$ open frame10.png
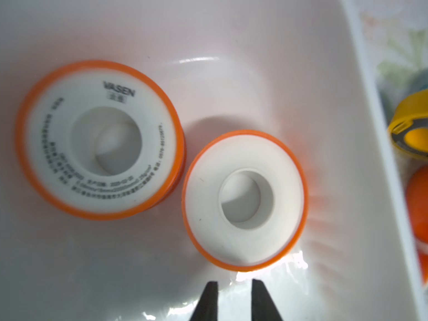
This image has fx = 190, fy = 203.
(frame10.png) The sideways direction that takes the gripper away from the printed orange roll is right.
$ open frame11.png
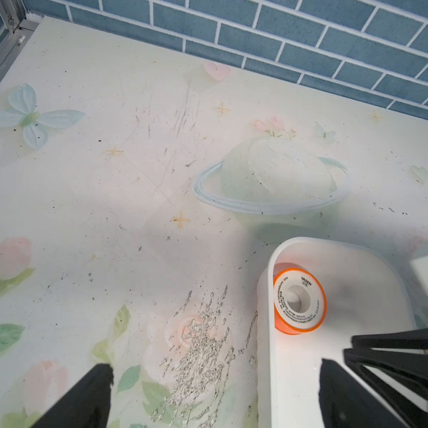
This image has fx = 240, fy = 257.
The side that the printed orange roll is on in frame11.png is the right.
